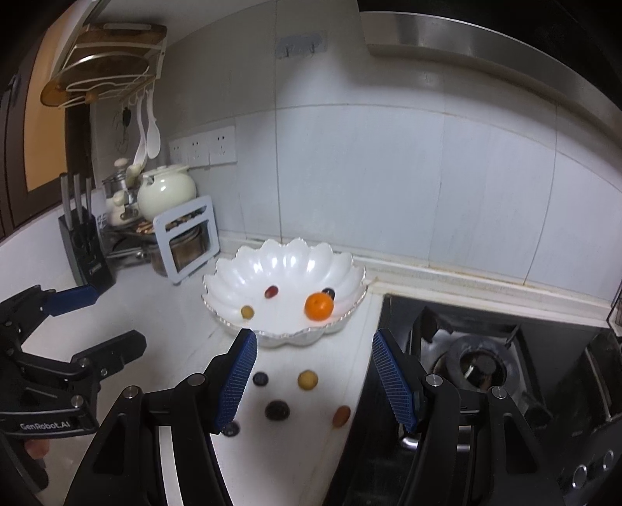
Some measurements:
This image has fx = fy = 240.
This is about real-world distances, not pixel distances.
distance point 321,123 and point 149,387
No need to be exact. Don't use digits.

Twenty-two inches

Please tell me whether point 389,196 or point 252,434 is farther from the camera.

Point 389,196

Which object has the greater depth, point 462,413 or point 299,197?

Point 299,197

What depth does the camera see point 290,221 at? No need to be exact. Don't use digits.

Twenty-one inches

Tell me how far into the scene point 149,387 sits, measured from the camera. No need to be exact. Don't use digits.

Ten inches

